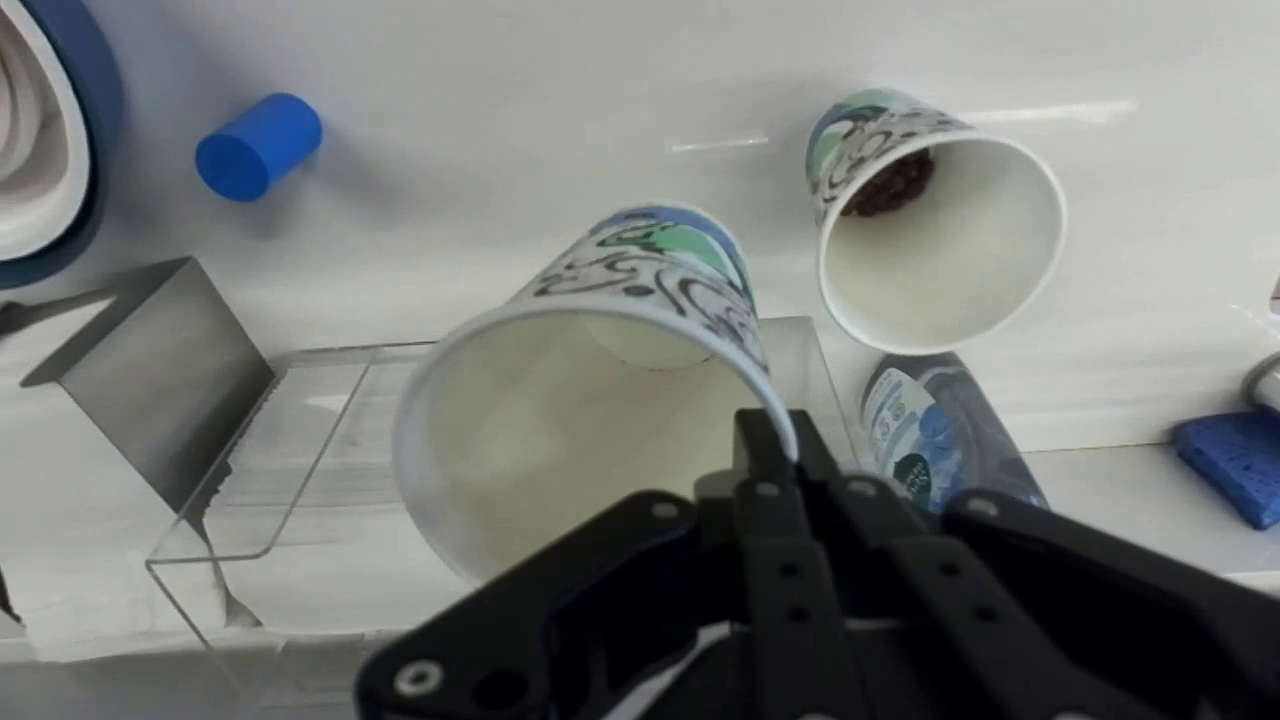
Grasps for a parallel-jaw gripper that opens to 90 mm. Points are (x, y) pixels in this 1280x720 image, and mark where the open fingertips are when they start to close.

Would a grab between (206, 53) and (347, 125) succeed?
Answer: No

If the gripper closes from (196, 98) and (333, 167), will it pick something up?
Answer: Yes

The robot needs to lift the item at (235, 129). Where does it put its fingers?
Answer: [[215, 93], [309, 189]]

